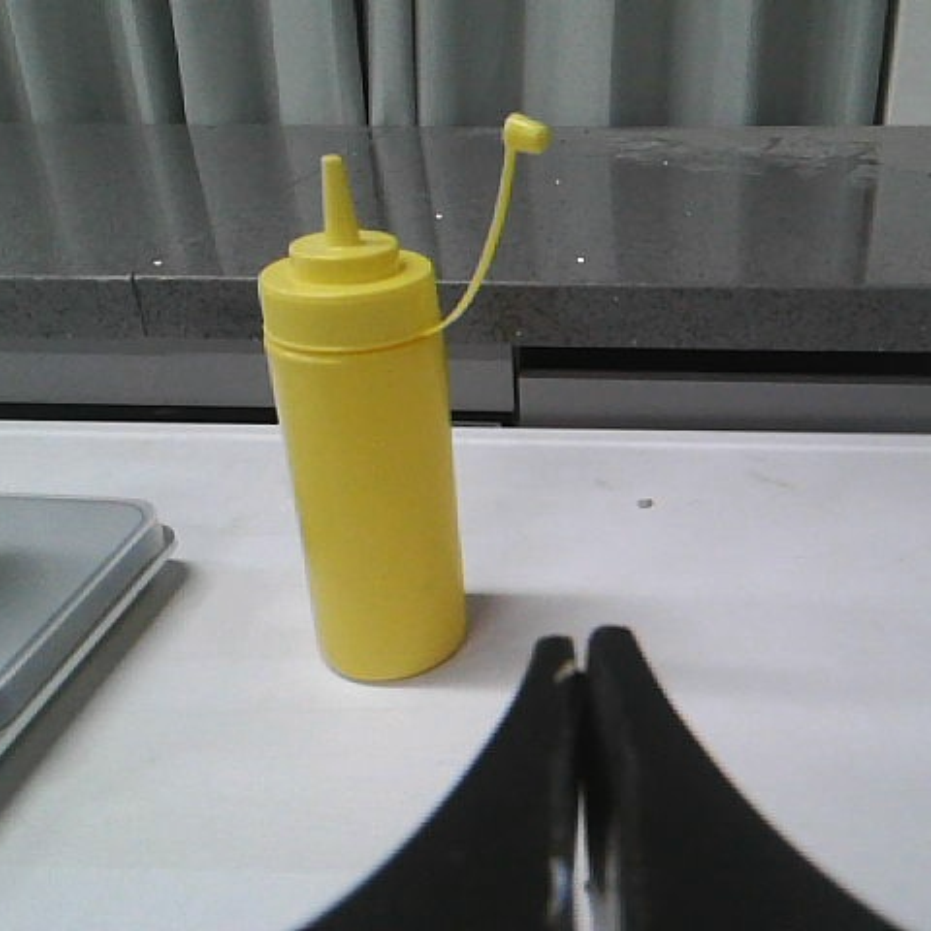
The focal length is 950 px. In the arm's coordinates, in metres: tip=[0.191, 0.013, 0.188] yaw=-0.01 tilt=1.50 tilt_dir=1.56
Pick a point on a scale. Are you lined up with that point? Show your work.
Scale: at (57, 563)
Spot straight below the gripper: below the picture
Gap right in the picture ≈ -0.233 m
Gap up in the picture ≈ 0.256 m
Picture right, in the arm's axes = (cos(yaw), sin(yaw)) = (cos(-0.01), sin(-0.01)) = (1.000, -0.010)
Picture up, in the arm's axes = (-sin(yaw), cos(yaw)) = (0.010, 1.000)
Move = gap right * picture right + gap up * picture up = -0.233 * (1.000, -0.010) + 0.256 * (0.010, 1.000) = (-0.230, 0.258) m
New position = tip + move = (0.191, 0.013) + (-0.230, 0.258) = (-0.039, 0.271) m
Distance to move = sqrt((-0.230)^2 + 0.258^2) = 0.346 m
Lined up (within 0.02 m)? 0.346 >= 0.02, so no
